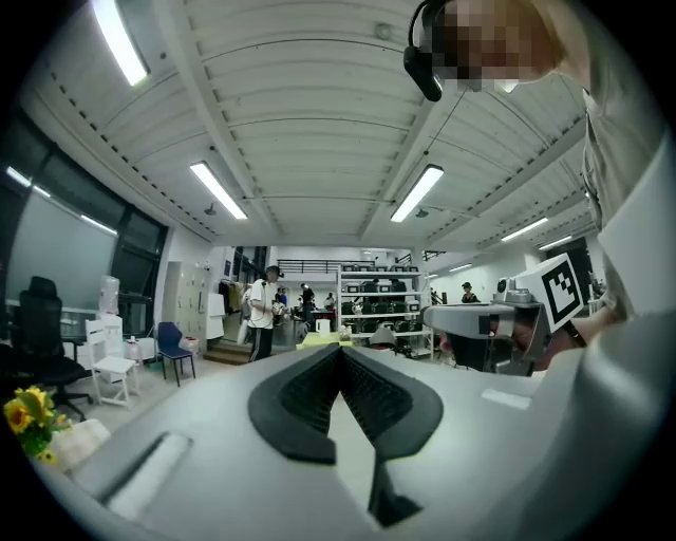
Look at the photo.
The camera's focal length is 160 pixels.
### What's the range from the camera to the spot at (214,201)?
2.36 meters

### I'd like the distance from the camera to the spot at (393,217).
2.41 meters

### How far back from the lens is the spot at (266,317)?
2.10 meters

### What's the spatial distance between the spot at (192,292) and the spot at (393,217)?
3.98 meters

### Please compare the spot at (196,225) and the spot at (466,196) and say which is nearer to the camera.
the spot at (466,196)

